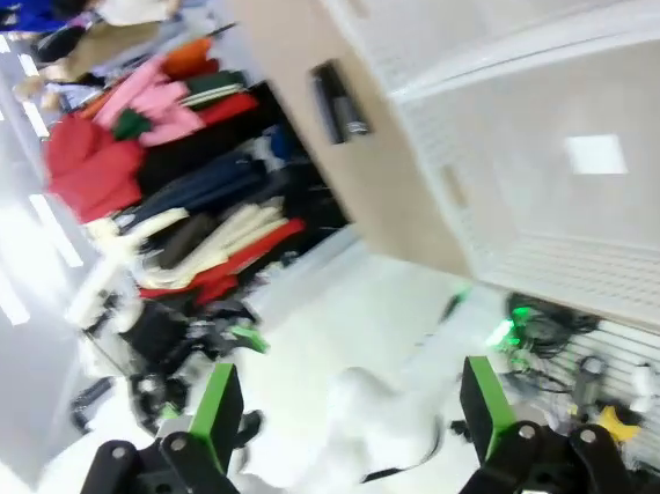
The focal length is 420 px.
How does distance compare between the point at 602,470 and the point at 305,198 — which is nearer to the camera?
the point at 602,470

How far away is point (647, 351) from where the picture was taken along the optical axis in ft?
1.690

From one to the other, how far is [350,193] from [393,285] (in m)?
1.262

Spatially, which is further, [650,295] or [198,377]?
[198,377]

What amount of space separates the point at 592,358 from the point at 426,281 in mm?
1440

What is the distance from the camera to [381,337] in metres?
2.004

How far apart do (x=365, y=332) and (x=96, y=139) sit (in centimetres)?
143.9

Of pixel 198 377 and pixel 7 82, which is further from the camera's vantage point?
pixel 7 82

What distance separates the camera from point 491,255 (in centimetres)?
43.8

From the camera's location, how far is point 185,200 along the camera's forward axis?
5.314ft

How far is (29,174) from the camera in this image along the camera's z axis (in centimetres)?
405.2

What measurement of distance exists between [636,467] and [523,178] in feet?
2.561

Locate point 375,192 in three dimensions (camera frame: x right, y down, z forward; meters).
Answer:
(0.076, -0.091, 0.698)

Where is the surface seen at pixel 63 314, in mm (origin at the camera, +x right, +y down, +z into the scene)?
(-2307, 574, 3091)

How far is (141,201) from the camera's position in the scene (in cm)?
155.0

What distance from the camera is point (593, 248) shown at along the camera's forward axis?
1.158 ft

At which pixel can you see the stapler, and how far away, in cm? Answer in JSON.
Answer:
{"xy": [339, 102], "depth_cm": 55.6}

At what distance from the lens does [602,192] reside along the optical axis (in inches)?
12.43
